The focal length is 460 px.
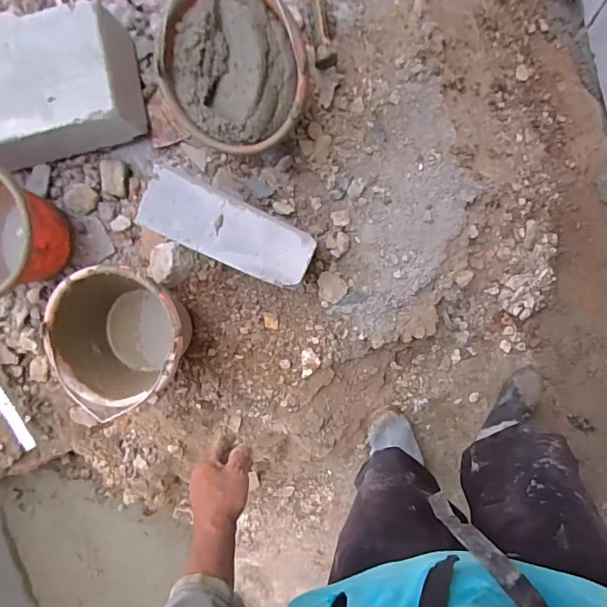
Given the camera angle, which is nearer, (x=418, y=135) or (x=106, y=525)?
(x=418, y=135)

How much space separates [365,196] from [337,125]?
0.140m

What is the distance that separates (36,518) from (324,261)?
3.676 feet

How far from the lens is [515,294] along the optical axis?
103.3 cm

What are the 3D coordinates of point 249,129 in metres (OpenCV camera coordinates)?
(-0.077, -0.271, 0.779)

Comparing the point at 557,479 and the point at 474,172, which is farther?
the point at 474,172

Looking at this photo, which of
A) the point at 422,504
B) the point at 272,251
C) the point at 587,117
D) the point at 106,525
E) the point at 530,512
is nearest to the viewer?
the point at 530,512

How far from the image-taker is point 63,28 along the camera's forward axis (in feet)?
2.747

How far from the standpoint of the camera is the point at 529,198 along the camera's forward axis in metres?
1.015

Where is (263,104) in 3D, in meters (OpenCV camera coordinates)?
(-0.054, -0.307, 0.770)

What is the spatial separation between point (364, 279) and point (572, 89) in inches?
25.32

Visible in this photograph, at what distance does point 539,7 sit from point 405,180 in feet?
1.727

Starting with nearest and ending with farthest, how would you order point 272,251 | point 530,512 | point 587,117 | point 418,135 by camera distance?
point 530,512
point 272,251
point 418,135
point 587,117

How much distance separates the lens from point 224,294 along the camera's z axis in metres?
0.980

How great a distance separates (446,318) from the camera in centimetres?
104.9

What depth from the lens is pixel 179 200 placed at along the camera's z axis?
2.486 feet

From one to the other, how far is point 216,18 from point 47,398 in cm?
82.0

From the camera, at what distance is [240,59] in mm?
760

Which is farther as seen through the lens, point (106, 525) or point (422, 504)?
point (106, 525)

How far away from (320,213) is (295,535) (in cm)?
85.1

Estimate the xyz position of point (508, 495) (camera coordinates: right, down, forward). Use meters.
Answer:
(0.291, 0.273, 0.587)

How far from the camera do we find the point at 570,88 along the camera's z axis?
1.004 metres

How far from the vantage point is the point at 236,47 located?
759mm
